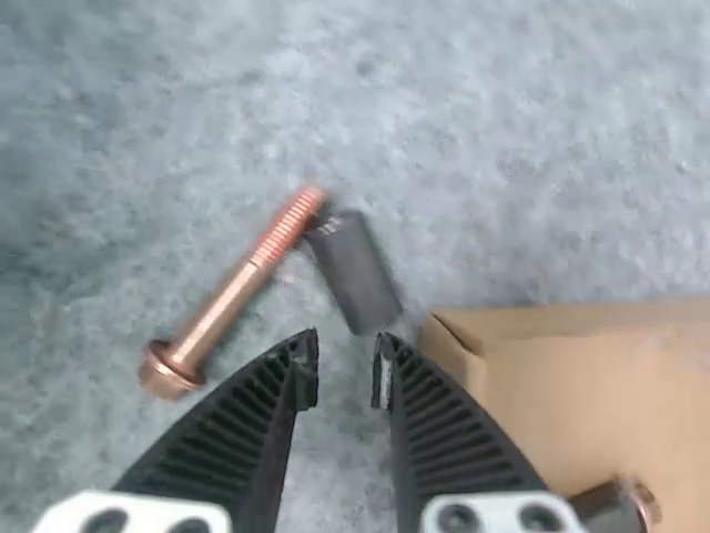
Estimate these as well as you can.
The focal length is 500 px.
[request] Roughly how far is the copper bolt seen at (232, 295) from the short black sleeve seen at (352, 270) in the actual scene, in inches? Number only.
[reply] 1.5
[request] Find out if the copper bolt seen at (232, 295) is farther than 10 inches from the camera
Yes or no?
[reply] no
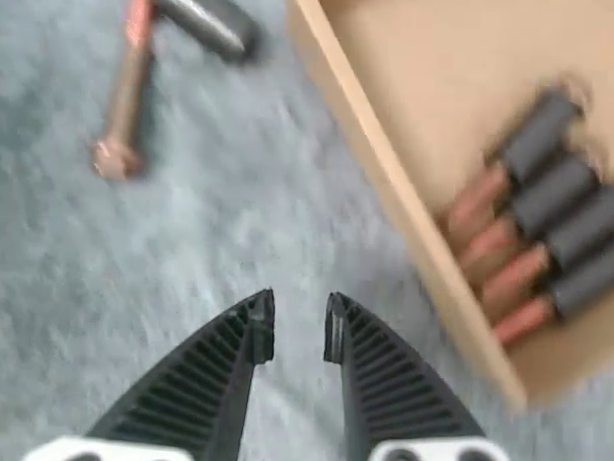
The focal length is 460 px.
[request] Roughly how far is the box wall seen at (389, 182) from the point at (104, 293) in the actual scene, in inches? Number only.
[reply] 4.5
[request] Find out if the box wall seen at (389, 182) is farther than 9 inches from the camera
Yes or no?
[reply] no
